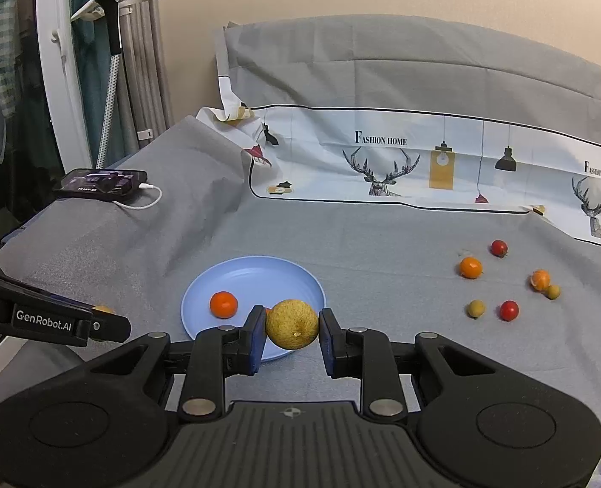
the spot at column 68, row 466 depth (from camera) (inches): 1.3
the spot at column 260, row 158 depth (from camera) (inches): 27.4
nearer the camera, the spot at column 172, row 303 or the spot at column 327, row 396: spot at column 327, row 396
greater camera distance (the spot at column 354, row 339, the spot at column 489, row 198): spot at column 489, row 198
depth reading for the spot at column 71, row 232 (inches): 13.3
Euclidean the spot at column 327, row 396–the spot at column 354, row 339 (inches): 10.7
